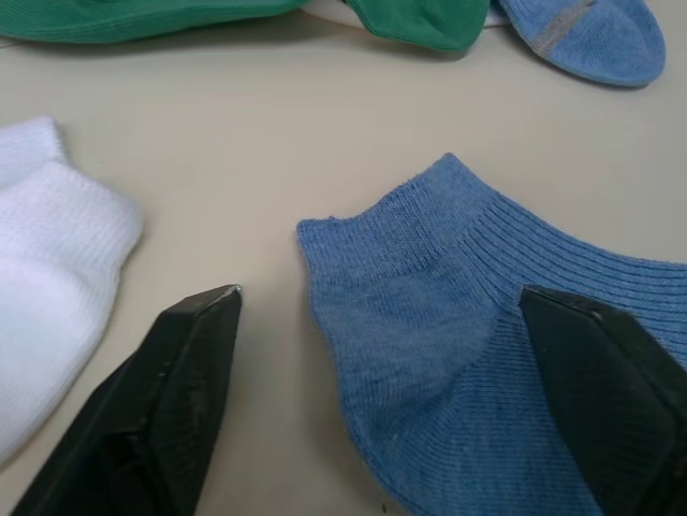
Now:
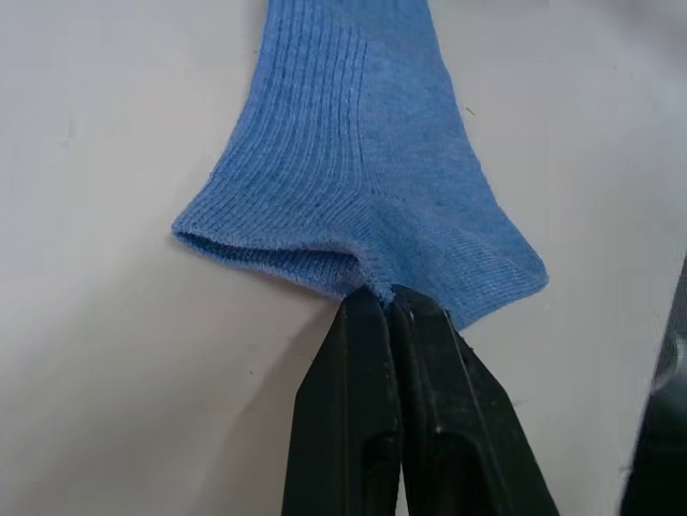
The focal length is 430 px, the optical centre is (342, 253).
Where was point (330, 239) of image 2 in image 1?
moved
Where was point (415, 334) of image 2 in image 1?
on the gripper
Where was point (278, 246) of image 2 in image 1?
moved
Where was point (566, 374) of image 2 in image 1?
out of view
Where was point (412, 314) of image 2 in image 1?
on the gripper
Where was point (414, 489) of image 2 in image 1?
on the gripper
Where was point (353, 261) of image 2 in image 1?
moved
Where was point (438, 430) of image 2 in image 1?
on the gripper
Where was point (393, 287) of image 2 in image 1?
moved
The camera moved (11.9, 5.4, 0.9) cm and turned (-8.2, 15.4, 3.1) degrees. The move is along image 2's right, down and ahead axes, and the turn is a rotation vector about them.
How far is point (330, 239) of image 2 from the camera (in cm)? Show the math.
In image 1: it moved, so can't triangulate
Depth by eye ≈ 10.3 cm
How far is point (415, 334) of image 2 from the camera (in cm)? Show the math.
In image 1: it moves with the camera, so can't triangulate
Depth by eye ≈ 7.1 cm
